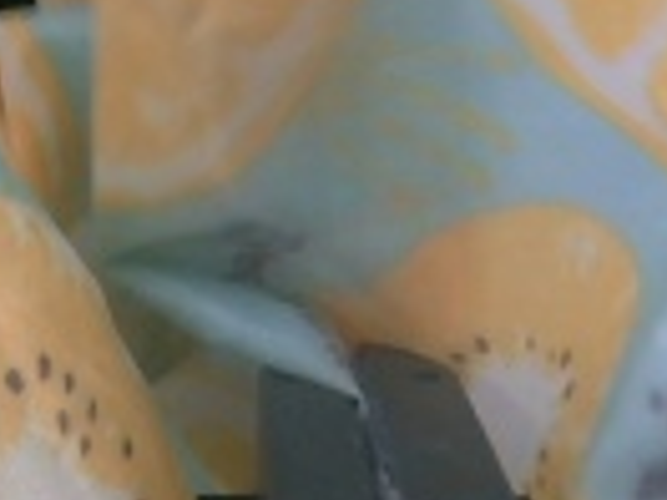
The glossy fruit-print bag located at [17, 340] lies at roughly 8.5cm from the camera.
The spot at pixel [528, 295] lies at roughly 9.8cm from the camera.
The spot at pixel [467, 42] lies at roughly 9.8cm from the camera.
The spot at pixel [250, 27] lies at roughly 12.3cm from the camera.
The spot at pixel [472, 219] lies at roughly 9.9cm from the camera.
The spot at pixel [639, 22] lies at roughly 9.8cm from the camera.
